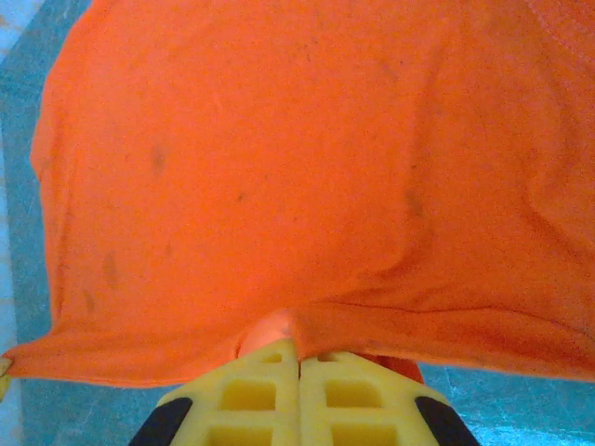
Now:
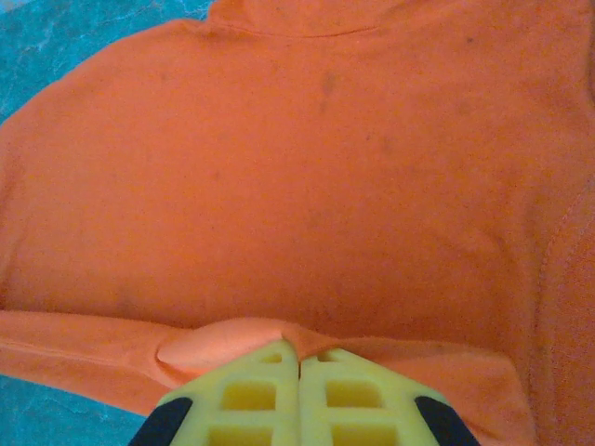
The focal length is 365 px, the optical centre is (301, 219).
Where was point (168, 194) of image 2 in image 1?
[172, 49]
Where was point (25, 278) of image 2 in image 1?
[80, 198]
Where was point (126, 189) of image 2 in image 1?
[142, 69]
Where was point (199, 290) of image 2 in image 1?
[209, 105]
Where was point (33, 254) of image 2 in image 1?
[83, 174]
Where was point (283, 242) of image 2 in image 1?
[263, 18]
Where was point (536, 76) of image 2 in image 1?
out of view
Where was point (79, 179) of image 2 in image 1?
[107, 90]
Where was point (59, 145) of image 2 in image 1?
[89, 75]
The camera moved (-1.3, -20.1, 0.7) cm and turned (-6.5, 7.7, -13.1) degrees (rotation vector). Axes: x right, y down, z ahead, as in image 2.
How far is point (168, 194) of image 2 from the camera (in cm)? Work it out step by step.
In image 1: (172, 49)
Lens distortion: small
Corrected for the turn = (172, 49) rotated by (6.5, -7.7, 13.1) degrees = (156, -50)
Shift in y = -50 - 194 = -244 px
Pixels from centre = -50 - 219 = -269 px
Depth = (focal length * move down - pixels from centre * move ahead) / shift = (365 * (-20.1) - (-269) * 0.7) / (-244) = (-7336.5 - (-188.3)) / (-244) = -7148.2 / (-244) = 29.3 cm
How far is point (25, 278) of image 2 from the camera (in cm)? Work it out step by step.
In image 1: (80, 198)
Lens distortion: small
Corrected for the turn = (80, 198) rotated by (6.5, -7.7, 13.1) degrees = (18, 90)
Shift in y = 90 - 278 = -188 px
Pixels from centre = 90 - 219 = -129 px
Depth = (focal length * move down - pixels from centre * move ahead) / shift = (365 * (-20.1) - (-129) * 0.7) / (-188) = (-7336.5 - (-90.3)) / (-188) = -7246.2 / (-188) = 38.5 cm
